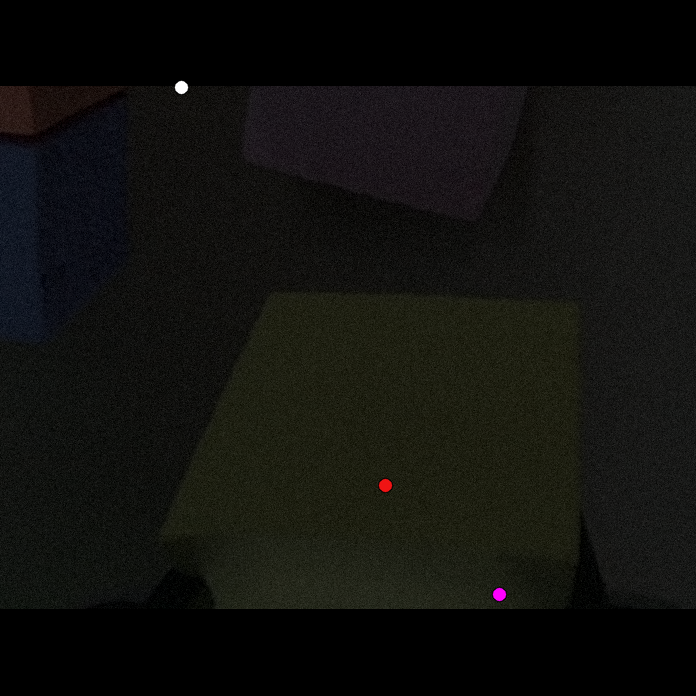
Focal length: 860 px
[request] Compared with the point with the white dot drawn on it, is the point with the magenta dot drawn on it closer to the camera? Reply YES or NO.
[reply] YES
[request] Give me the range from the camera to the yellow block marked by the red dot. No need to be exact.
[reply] Looking through the camera, the yellow block marked by the red dot is about 13 cm away.
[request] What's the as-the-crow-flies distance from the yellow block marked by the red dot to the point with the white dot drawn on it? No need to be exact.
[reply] Measured in 3D, the distance from the yellow block marked by the red dot to the point with the white dot drawn on it is 18 cm.
